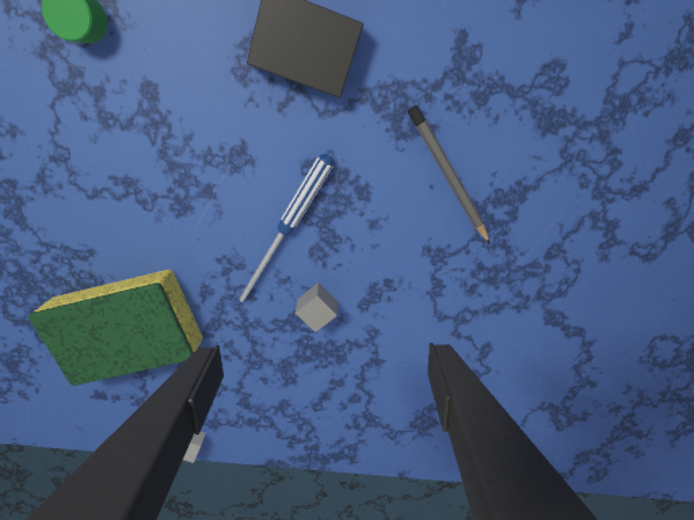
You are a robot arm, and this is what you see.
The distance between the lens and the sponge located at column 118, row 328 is 33.7 centimeters.
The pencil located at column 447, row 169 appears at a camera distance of 31.6 centimeters.
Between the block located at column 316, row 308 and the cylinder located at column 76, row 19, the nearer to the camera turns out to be the cylinder.
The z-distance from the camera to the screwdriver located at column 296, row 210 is 32.2 centimeters.
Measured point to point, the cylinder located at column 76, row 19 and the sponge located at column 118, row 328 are 21.5 centimeters apart.
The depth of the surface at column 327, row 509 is 167.5 centimeters.
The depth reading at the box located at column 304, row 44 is 27.0 centimeters.
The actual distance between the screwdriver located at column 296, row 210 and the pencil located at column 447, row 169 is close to 11.7 centimeters.
